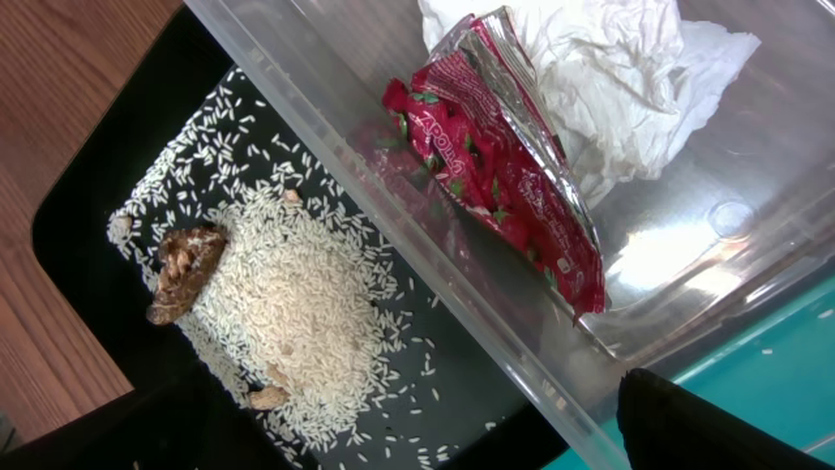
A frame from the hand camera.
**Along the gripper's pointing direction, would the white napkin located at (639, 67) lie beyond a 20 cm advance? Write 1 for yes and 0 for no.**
0

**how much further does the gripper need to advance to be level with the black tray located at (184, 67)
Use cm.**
17.3 cm

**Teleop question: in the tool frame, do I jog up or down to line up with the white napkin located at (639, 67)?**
up

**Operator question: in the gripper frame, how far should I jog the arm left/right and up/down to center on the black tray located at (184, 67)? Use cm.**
12.6 cm to the left, 5.4 cm up

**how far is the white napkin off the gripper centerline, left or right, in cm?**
8.6 cm to the right

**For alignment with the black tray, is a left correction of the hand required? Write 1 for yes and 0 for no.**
1

